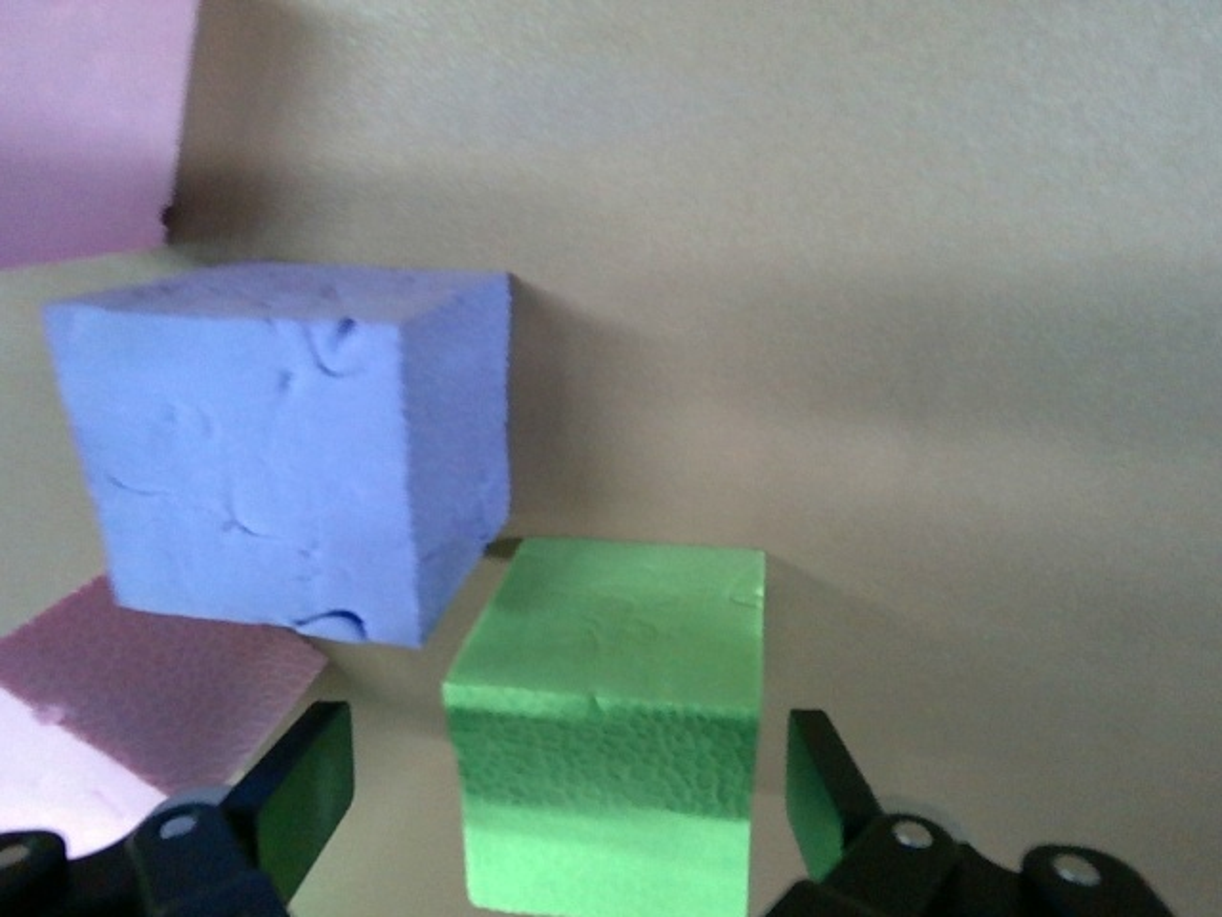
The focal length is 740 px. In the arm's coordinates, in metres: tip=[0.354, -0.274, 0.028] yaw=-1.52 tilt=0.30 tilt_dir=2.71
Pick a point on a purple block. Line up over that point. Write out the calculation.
Purple block: pixel (287, 449)
Going straight down, the gripper lands at: (570, 746)
Error right in the picture ~ -0.040 m
Error up in the picture ~ 0.076 m
Picture right, in the arm's axes = (cos(yaw), sin(yaw)) = (cos(-1.52), sin(-1.52)) = (0.051, -0.999)
Picture up, in the arm's axes = (-sin(yaw), cos(yaw)) = (0.999, 0.051)
Move = error right * picture right + error up * picture up = -0.040 * (0.051, -0.999) + 0.076 * (0.999, 0.051) = (0.074, 0.044) m
Target = tip + move = (0.354, -0.274) + (0.074, 0.044) = (0.428, -0.230) m
Length of the move = sqrt(0.074**2 + 0.044**2) = 0.086 m
Lined up before the move (within 0.02 m)? 0.086 >= 0.02, so no
